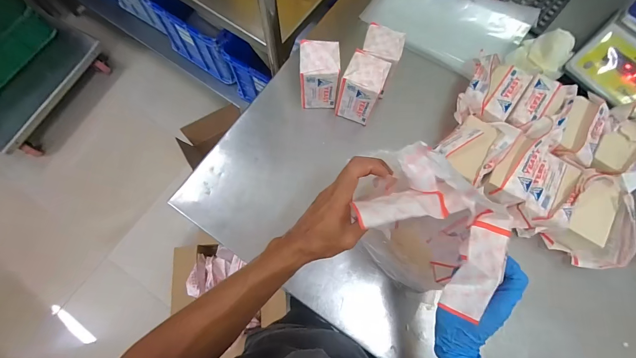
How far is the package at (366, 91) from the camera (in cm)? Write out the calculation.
Opposite edges: (373, 56), (347, 119)
Physical span ≈ 12.7 cm
Span in the image = sqrt((373 - 347)^2 + (119 - 56)^2) = 68 px
Focal length ≈ 300 px
Depth = focal length * physical span / span in the image = 300 * 12.7 / 68 = 56.0 cm
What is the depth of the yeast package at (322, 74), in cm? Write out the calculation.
Opposite edges: (319, 40), (319, 108)
Physical span ≈ 12.5 cm
Span in the image = 108 - 40 = 68 px
Depth = focal length * physical span / span in the image = 300 * 12.5 / 68 = 55.1 cm
